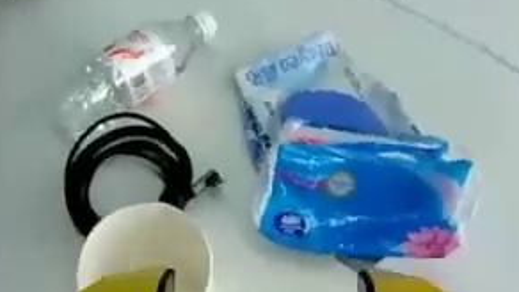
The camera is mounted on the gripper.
Can you tell whether the bottle is broader than 3cm?
Yes.
The packets located at (359, 182) is how far from the strip located at (457, 27) (centimetres)? Round it.
Approximately 29cm.
